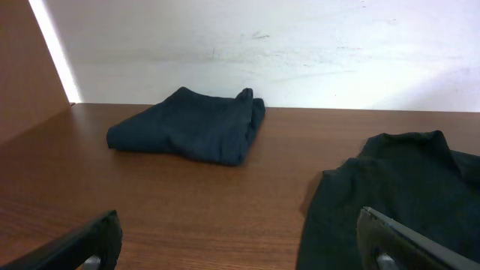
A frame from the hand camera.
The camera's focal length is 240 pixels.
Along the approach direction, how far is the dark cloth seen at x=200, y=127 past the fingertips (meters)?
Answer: ~0.362 m
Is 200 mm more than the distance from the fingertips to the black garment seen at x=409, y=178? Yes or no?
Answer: No
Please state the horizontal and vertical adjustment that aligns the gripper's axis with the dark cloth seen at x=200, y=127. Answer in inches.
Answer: Left 3.1 in / down 4.8 in
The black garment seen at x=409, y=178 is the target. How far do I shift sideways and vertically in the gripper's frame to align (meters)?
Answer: Right 0.255 m / down 0.147 m
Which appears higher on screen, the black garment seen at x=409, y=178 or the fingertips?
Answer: The black garment seen at x=409, y=178
